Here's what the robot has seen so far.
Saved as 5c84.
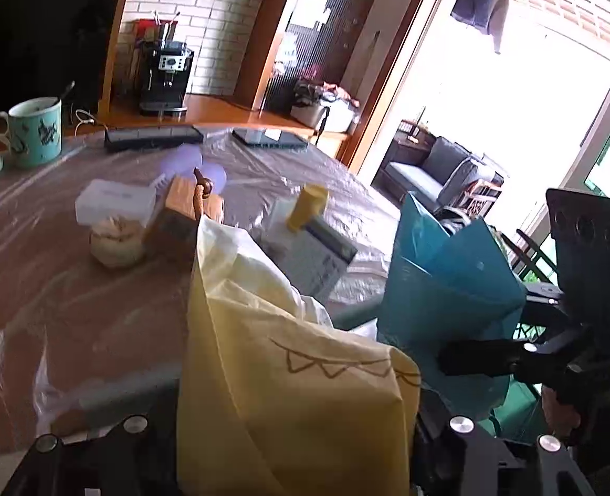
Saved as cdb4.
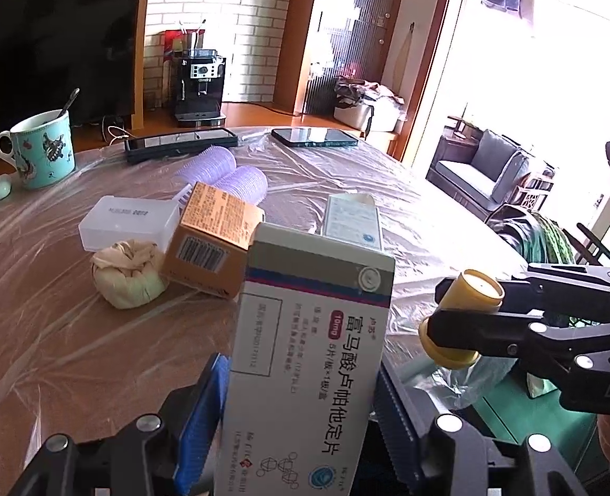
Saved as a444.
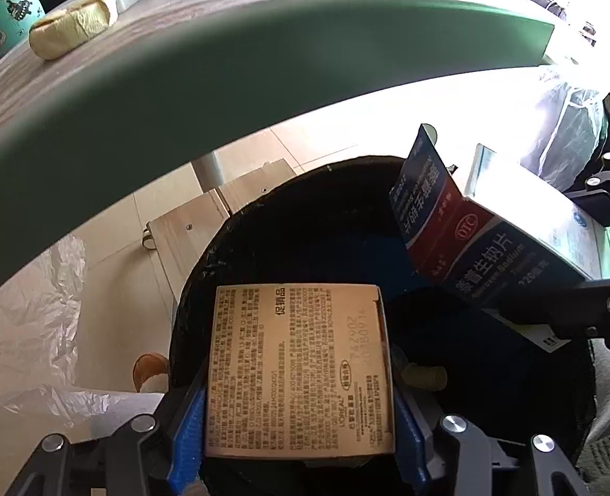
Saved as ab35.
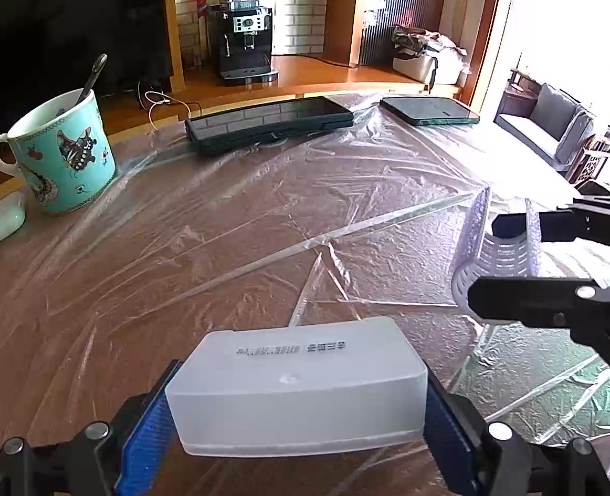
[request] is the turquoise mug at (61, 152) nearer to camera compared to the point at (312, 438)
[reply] nope
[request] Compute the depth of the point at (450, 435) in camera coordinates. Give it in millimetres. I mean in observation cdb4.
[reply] 63
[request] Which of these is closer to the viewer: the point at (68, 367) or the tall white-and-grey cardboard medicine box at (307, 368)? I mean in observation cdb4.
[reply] tall white-and-grey cardboard medicine box at (307, 368)
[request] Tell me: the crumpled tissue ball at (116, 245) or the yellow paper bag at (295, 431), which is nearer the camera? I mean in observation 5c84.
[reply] yellow paper bag
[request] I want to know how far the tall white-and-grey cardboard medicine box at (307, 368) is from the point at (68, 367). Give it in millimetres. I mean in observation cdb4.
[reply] 154
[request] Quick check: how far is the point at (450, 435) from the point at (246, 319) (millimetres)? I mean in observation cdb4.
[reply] 63
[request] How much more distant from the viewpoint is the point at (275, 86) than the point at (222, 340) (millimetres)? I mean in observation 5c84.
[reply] 1661
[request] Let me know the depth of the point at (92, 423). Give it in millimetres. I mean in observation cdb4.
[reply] 123
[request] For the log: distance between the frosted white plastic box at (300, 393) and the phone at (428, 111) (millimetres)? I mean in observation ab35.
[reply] 379
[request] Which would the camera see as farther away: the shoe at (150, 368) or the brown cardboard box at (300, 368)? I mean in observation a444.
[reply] shoe
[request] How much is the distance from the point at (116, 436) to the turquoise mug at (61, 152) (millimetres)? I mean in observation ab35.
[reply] 211
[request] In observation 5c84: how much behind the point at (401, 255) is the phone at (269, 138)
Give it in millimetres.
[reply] 417
